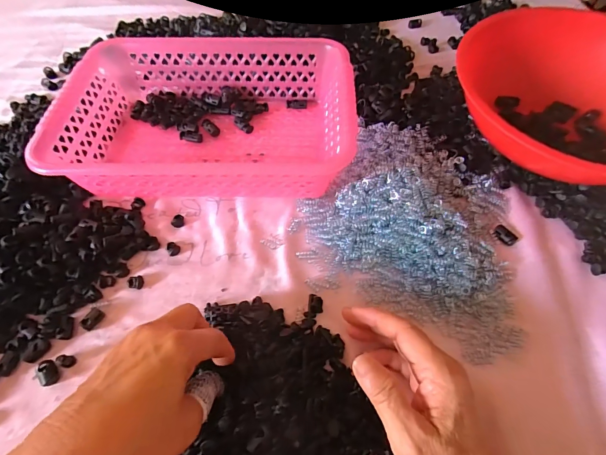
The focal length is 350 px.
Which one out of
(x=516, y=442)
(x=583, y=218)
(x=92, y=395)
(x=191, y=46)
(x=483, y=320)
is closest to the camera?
(x=92, y=395)

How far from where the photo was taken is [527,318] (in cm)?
31.9

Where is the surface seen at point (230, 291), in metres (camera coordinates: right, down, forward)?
(-0.070, 0.061, 0.339)

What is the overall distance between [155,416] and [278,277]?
167mm

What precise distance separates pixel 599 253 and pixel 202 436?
39.8 cm

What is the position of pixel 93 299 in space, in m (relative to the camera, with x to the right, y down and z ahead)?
(-0.197, 0.068, 0.332)

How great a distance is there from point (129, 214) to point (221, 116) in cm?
17.1

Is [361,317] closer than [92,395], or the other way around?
[92,395]

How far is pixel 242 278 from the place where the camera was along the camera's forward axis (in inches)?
13.53

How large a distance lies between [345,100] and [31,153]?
305 millimetres

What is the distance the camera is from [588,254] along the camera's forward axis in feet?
1.140

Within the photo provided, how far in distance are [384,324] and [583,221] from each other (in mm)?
257

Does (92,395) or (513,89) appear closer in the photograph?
(92,395)

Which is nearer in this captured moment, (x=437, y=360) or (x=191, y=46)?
(x=437, y=360)

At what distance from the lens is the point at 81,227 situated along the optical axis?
34.5 cm

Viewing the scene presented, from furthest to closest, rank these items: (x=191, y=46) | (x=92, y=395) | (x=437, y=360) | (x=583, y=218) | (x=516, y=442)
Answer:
(x=191, y=46), (x=583, y=218), (x=516, y=442), (x=437, y=360), (x=92, y=395)

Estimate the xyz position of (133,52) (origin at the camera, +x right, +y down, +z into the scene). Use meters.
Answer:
(-0.209, -0.215, 0.434)

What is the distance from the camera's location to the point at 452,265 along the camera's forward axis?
32.6 cm

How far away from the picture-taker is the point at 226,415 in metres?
0.265

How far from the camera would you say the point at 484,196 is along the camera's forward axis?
1.260 feet

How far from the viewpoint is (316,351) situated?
30.0cm

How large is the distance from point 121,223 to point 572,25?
55.1 centimetres

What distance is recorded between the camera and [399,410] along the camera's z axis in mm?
222
